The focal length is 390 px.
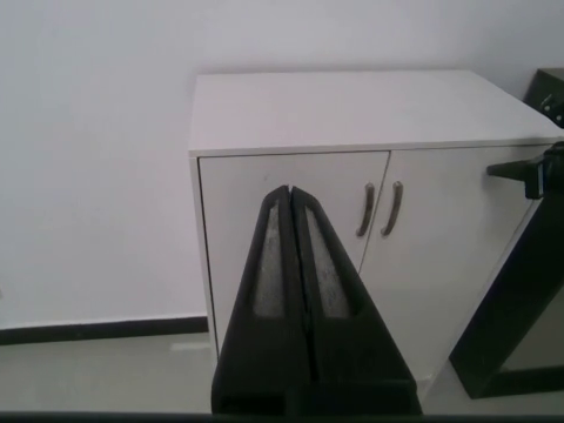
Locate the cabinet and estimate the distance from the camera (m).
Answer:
[353, 112], 0.529 m

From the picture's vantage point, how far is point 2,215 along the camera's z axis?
0.749m

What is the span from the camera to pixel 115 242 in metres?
0.835

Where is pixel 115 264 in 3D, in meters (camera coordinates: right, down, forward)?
(-0.386, 0.124, 0.875)

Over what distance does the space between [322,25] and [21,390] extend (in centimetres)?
106.9

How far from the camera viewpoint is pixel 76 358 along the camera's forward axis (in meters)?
0.978

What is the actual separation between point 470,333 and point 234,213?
73.0 centimetres

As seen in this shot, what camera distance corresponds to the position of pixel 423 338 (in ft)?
2.515

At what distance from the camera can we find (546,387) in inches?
40.01

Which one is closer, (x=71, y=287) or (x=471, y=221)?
(x=471, y=221)

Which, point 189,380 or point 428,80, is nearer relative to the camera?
point 428,80

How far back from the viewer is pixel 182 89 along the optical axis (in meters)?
0.654

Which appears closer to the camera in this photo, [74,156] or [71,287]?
[74,156]

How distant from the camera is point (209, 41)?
615 mm

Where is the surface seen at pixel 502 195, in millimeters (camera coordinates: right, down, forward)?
(302, -22, 551)

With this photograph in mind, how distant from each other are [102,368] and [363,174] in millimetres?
865

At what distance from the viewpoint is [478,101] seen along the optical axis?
1.924 ft

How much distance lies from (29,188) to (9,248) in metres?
0.180
